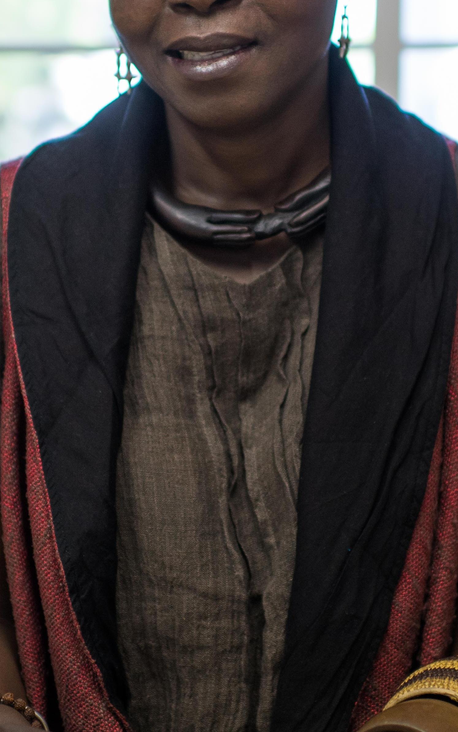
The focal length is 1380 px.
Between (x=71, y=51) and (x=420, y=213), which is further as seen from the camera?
(x=71, y=51)

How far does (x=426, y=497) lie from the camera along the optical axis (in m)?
1.16

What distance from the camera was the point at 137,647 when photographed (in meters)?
1.21

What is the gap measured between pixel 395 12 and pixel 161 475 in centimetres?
155

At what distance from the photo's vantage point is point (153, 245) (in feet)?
4.14

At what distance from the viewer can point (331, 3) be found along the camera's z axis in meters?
1.17

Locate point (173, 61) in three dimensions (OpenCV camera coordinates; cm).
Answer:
(-5, -25, 113)

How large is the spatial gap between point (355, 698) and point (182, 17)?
58cm

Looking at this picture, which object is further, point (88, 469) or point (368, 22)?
point (368, 22)

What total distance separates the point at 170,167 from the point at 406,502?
390mm

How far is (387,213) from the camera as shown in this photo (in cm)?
121

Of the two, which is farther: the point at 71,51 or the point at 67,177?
the point at 71,51

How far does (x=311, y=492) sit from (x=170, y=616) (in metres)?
0.17

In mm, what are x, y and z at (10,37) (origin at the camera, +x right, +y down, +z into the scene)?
(-418, -627, 2593)

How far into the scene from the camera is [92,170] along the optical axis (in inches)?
49.8

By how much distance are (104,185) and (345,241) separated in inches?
9.2

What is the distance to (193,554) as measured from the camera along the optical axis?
1.19m

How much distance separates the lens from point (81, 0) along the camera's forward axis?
102 inches

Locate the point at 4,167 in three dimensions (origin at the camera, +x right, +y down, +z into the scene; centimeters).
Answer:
(-21, -19, 129)

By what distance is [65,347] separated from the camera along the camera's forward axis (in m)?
1.19

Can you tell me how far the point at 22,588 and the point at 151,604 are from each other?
0.11 metres
